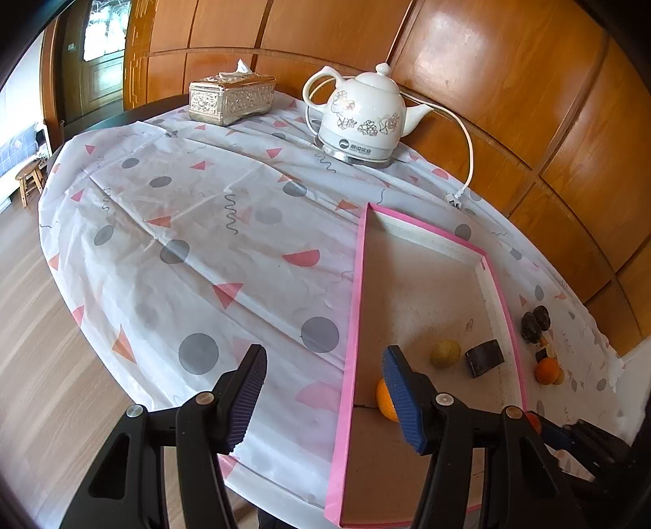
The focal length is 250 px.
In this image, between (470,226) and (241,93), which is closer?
(470,226)

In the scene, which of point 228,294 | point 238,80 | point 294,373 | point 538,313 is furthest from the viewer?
point 238,80

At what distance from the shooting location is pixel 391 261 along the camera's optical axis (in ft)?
0.86

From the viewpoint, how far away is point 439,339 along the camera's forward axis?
0.22m

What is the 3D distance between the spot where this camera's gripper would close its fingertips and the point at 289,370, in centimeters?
5.2

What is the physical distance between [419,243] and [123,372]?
34.7 cm

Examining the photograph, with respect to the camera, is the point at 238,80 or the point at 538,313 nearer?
the point at 538,313

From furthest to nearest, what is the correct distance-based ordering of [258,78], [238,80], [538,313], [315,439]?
[258,78] → [238,80] → [538,313] → [315,439]

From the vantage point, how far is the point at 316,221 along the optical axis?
278 mm

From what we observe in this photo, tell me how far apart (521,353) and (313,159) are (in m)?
0.42

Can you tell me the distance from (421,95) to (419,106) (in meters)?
0.09

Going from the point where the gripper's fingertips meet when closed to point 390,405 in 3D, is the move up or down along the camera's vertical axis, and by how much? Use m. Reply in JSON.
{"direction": "down", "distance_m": 0.043}

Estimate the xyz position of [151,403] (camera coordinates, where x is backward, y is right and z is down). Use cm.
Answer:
(-14.4, -13.4, 9.3)

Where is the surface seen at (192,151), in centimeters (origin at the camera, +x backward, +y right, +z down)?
(-31.5, -20.7, -20.8)

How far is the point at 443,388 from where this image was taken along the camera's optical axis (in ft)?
0.61

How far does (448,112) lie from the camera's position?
0.36 meters

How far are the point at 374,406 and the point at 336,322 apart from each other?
0.07 m

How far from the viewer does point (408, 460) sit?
14.4cm

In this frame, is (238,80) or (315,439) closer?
(315,439)

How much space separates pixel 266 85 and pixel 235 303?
0.50m

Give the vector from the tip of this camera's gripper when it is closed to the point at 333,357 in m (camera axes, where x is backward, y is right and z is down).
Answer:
(-0.053, 0.008, 0.021)

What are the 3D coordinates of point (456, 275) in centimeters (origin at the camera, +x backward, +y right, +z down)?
(-28.5, 16.9, -1.0)

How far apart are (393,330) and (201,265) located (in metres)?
0.18

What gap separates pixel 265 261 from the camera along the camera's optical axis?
22.2 cm

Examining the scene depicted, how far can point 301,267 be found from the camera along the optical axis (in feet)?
0.76

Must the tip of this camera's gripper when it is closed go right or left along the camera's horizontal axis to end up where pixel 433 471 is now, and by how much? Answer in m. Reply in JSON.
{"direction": "right", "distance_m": 0.029}

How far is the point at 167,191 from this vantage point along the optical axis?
249 mm
